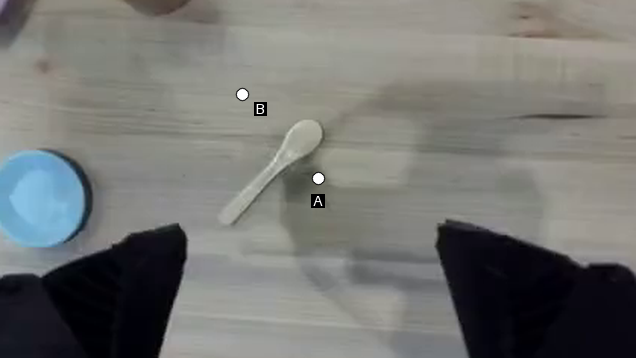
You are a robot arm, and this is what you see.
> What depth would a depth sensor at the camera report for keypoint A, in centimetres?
Approximately 44.0 cm.
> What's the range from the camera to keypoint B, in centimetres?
Approximately 43.8 cm.
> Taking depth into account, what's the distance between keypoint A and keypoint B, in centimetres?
It's about 8.9 cm.
